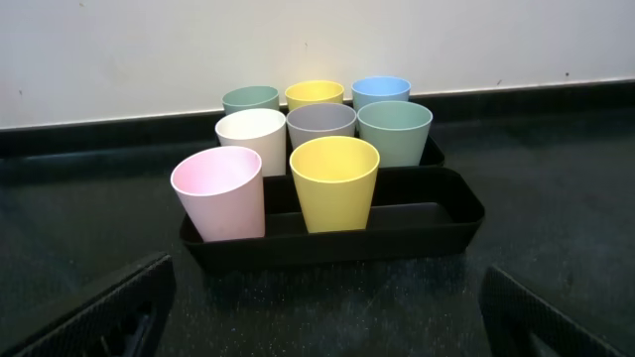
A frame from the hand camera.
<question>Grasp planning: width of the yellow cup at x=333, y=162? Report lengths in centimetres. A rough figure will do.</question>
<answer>Close to 7 centimetres.</answer>
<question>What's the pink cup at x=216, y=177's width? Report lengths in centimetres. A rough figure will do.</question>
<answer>About 7 centimetres, judging by the image.</answer>
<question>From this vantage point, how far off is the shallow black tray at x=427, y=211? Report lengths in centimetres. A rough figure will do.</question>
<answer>Depth: 34 centimetres.</answer>
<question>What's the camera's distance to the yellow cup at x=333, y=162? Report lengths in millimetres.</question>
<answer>Roughly 317 millimetres from the viewpoint.</answer>
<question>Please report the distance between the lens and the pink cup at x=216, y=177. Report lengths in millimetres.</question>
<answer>Maybe 318 millimetres.</answer>
